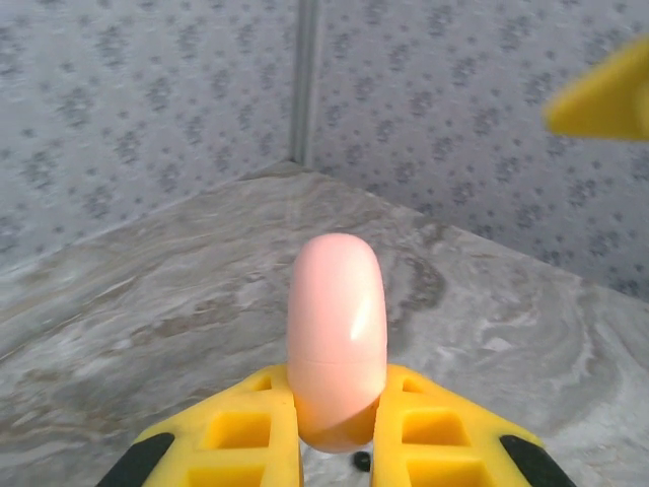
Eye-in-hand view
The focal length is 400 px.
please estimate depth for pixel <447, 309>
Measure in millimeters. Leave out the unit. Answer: 494
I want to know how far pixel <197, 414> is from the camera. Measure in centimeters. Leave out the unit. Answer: 6.7
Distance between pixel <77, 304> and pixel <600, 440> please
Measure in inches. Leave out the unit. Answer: 21.5
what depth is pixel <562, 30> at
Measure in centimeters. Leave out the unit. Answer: 54.1
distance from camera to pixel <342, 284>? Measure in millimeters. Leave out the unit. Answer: 76
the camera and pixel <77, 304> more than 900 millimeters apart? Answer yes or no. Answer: No
